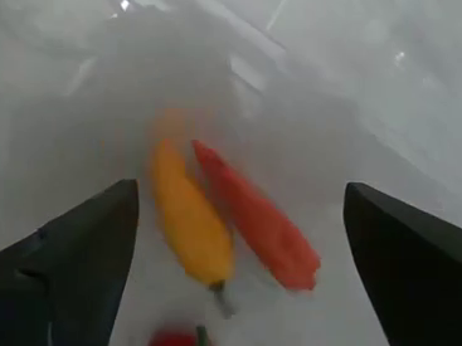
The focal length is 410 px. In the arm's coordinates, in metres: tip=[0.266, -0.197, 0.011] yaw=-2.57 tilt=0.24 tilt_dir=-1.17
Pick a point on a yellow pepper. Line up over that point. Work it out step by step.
Yellow pepper: pixel (185, 220)
Going straight down, the gripper lands at: (240, 184)
Gap right in the picture: about -0.016 m
Gap up in the picture: about -0.008 m
Picture right, in the arm's axes = (cos(yaw), sin(yaw)) = (cos(-2.57), sin(-2.57)) = (-0.841, -0.541)
Picture up, in the arm's axes = (-sin(yaw), cos(yaw)) = (0.541, -0.841)
Move = gap right * picture right + gap up * picture up = -0.016 * (-0.841, -0.541) + (-0.008) * (0.541, -0.841) = (0.009, 0.015) m
Target = tip + move = (0.266, -0.197) + (0.009, 0.015) = (0.275, -0.182) m
Length of the move = sqrt(0.009^2 + 0.015^2) = 0.017 m
Already lined up (within 0.02 m)? 0.017 < 0.02, so yes
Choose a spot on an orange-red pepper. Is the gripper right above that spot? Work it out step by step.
Orange-red pepper: pixel (262, 235)
Going straight down, the gripper lands at: (240, 184)
Gap right in the picture: about 0.007 m
Gap up in the picture: about -0.015 m
Picture right, in the arm's axes = (cos(yaw), sin(yaw)) = (cos(-2.57), sin(-2.57)) = (-0.841, -0.541)
Picture up, in the arm's axes = (-sin(yaw), cos(yaw)) = (0.541, -0.841)
Move = gap right * picture right + gap up * picture up = 0.007 * (-0.841, -0.541) + (-0.015) * (0.541, -0.841) = (-0.014, 0.009) m
Target = tip + move = (0.266, -0.197) + (-0.014, 0.009) = (0.252, -0.188) m
Length of the move = sqrt((-0.014)^2 + 0.009^2) = 0.017 m
Lined up (within 0.02 m)? 0.017 < 0.02, so yes
